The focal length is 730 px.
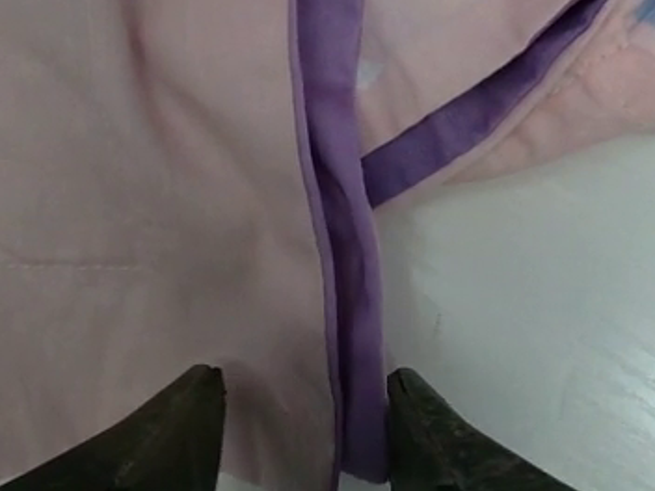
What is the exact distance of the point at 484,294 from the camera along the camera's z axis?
146 millimetres

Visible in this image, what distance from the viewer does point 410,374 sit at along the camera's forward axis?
0.13m

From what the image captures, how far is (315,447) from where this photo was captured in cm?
13.5

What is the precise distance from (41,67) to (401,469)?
94mm

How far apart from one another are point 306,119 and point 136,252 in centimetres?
4.5

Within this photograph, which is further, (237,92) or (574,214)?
(574,214)

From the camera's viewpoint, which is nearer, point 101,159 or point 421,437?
point 421,437

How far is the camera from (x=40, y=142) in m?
0.14

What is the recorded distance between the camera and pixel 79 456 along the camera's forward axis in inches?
3.71

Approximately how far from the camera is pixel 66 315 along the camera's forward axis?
14.7 cm

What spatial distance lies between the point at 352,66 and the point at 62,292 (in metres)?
0.07

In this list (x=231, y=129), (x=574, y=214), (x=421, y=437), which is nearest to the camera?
(x=421, y=437)

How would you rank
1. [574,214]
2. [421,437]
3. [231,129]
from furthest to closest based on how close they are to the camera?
[574,214]
[231,129]
[421,437]

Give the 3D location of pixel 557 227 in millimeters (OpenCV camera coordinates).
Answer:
(45, -3, 144)

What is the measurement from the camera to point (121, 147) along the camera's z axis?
0.13m

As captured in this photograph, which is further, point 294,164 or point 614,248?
point 614,248

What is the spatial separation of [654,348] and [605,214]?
0.090ft

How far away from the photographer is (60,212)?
141mm

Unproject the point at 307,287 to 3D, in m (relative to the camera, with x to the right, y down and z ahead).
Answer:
(-0.003, 0.007, 0.128)

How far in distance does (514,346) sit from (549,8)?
0.07m

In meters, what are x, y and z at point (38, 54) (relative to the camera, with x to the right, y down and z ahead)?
(-0.051, -0.033, 0.130)

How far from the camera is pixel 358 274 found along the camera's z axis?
0.13 meters
